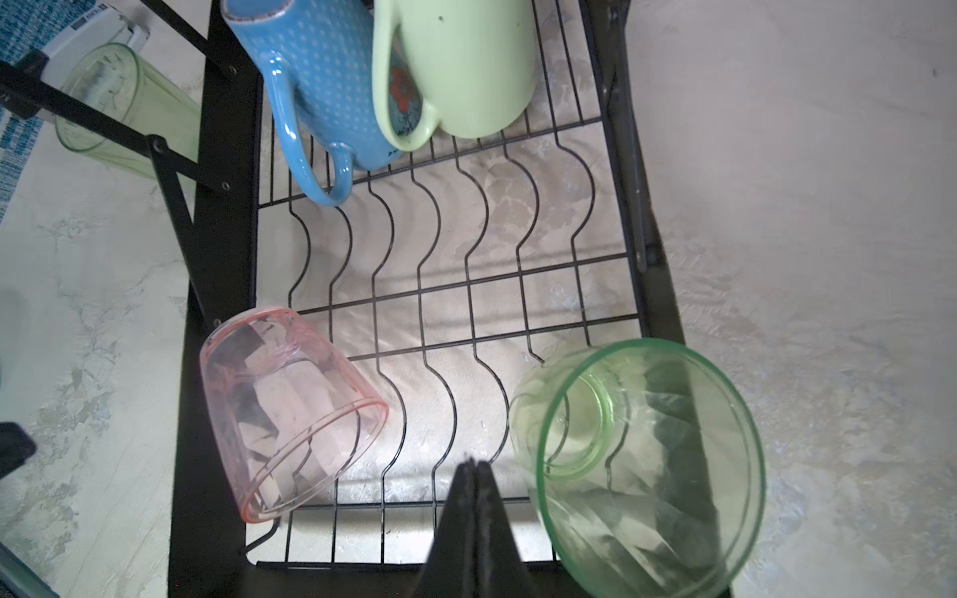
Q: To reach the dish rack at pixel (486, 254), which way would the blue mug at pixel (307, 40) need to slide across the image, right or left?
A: right
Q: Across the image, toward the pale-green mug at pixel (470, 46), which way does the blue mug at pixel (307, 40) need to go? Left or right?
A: right
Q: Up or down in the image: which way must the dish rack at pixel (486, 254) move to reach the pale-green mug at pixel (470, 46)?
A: up
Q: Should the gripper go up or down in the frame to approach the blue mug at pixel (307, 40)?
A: up
